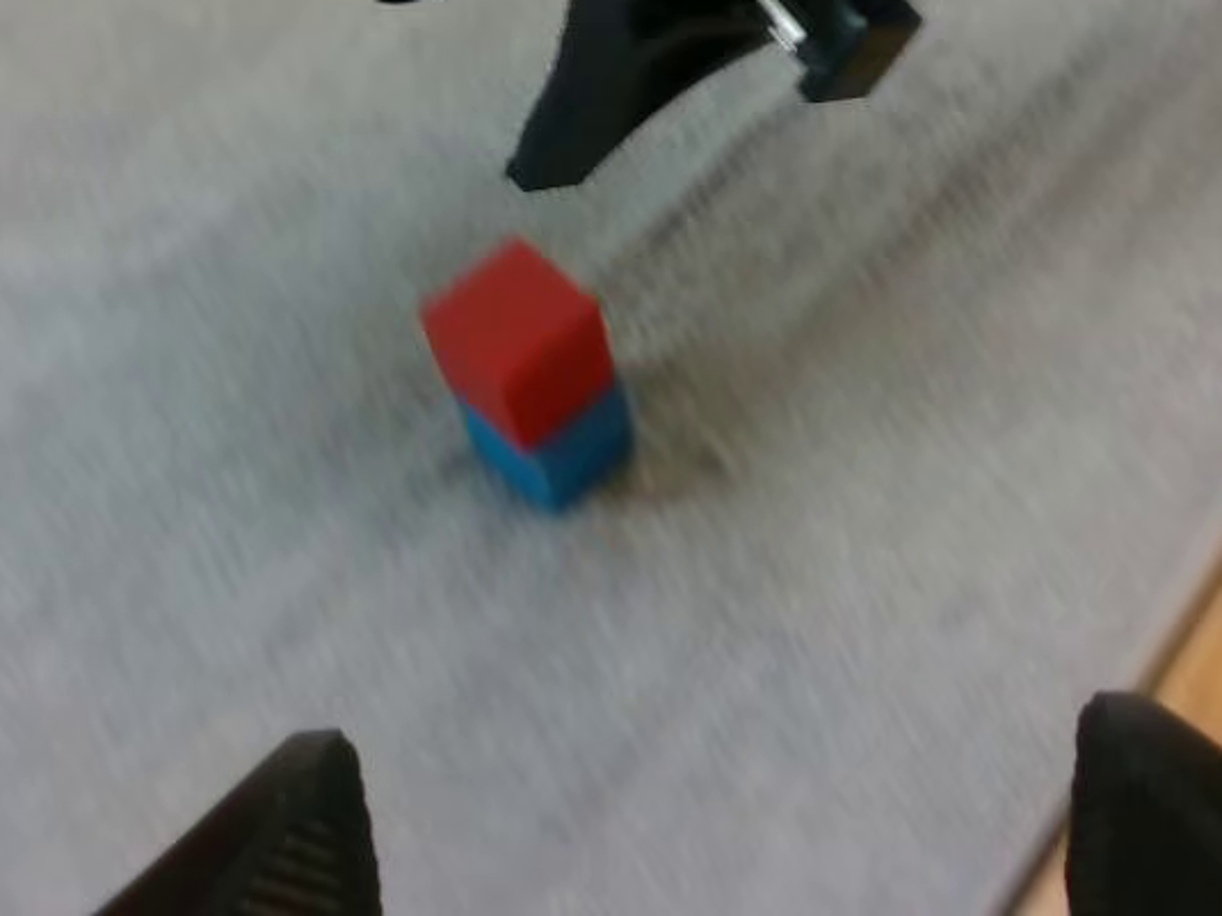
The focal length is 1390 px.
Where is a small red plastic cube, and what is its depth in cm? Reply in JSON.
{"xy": [515, 332], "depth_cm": 38.3}
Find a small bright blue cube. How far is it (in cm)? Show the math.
Location: (556, 471)
Edge pixels: (484, 460), (632, 442)
Size in the image = sqrt((632 - 484)**2 + (460 - 442)**2) = 149 px
Real size ~ 4.8 cm
Depth = focal length * real size / size in the image = 1390 * 4.8 / 149 = 44.8 cm
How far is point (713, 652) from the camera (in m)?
0.42
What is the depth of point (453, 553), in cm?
44.8
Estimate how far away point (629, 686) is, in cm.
41.8
